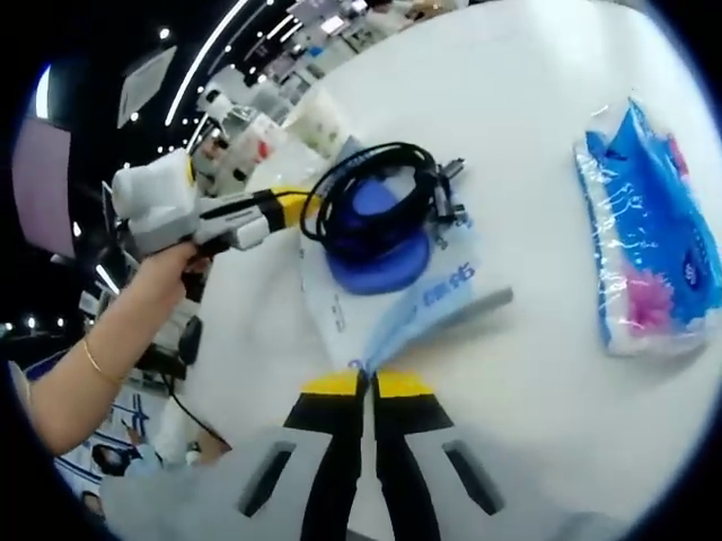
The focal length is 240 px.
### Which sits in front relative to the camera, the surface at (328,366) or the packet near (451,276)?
packet near (451,276)

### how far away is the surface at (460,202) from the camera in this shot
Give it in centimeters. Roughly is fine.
14

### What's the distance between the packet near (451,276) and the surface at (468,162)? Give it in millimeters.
92

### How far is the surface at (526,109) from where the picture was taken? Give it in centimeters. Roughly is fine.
13

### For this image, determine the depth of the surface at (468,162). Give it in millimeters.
152

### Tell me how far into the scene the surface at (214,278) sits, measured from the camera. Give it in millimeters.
408

